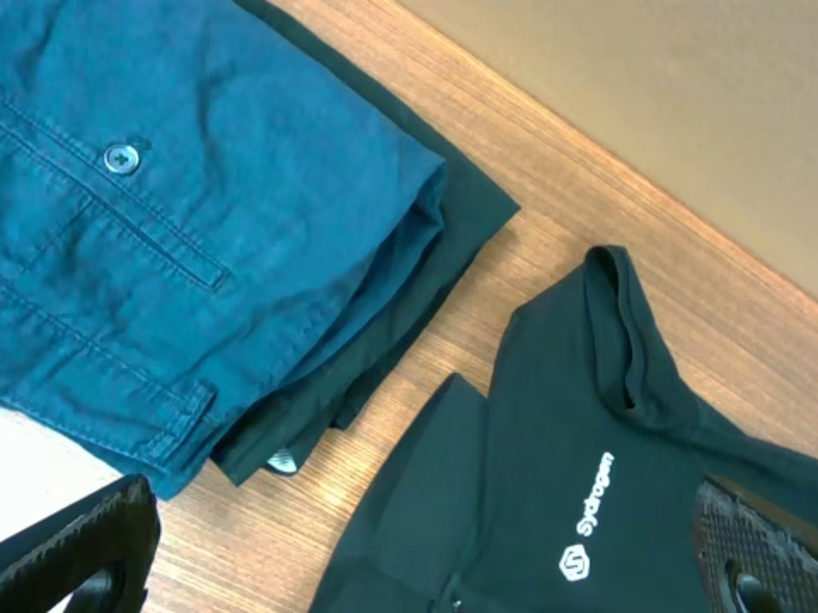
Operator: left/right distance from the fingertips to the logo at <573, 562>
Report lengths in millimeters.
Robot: 103 millimeters right
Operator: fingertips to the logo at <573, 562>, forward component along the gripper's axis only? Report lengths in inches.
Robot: 7.9 inches
